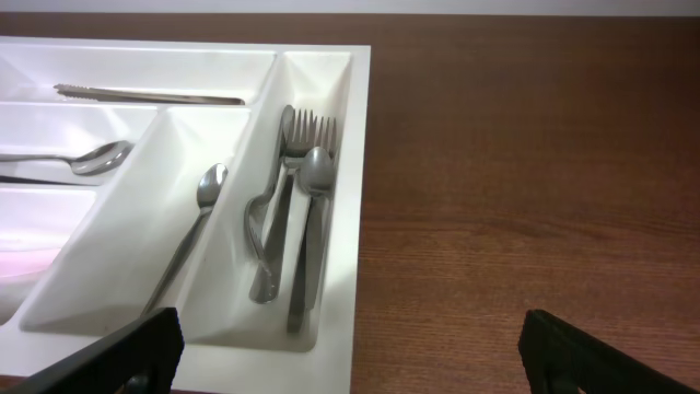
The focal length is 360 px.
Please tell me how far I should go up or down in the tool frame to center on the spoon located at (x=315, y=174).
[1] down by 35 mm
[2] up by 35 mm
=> [1] down by 35 mm
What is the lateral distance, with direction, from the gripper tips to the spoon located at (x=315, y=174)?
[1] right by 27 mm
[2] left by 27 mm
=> [2] left by 27 mm
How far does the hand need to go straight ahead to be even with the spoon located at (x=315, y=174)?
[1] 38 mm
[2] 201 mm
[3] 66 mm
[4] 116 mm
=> [2] 201 mm
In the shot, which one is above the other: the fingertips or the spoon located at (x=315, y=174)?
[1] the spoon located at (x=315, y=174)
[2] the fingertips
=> [1] the spoon located at (x=315, y=174)
